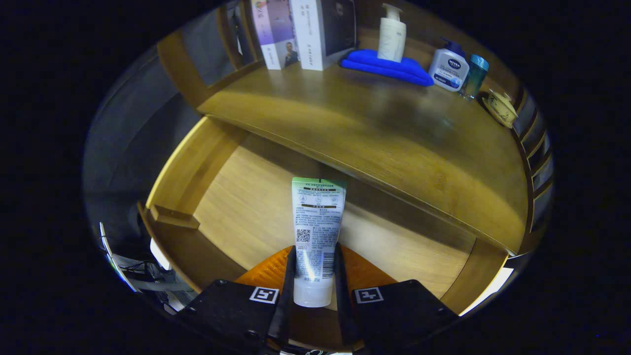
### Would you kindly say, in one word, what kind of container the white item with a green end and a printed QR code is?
Tube

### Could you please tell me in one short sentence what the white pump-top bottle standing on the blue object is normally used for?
It is normally used for dispensing a liquid, such as lotion or soap, by pressing the pump.

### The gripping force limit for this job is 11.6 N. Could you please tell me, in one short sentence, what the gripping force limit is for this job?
The gripping force limit is 11.6 N.

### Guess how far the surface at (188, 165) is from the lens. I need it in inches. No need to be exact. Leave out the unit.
7

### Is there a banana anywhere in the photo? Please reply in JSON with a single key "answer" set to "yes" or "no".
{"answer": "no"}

